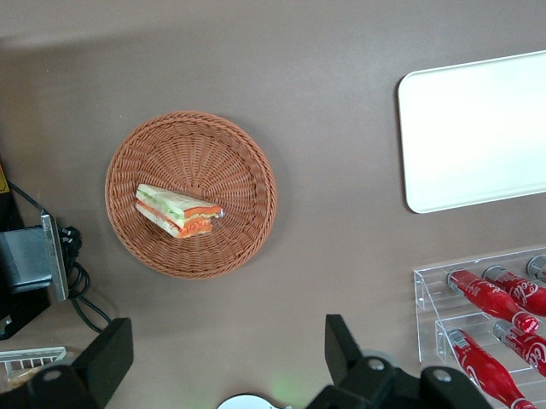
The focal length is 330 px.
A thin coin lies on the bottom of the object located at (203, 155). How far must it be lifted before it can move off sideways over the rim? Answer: 5.0 cm
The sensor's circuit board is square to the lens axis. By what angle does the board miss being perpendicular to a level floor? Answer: 79 deg
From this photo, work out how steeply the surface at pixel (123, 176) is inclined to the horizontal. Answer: 54 deg
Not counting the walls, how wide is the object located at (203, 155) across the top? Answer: 27.5 cm
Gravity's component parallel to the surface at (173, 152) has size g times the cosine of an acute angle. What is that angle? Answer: 81 deg
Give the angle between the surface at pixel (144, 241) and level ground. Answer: 50 deg
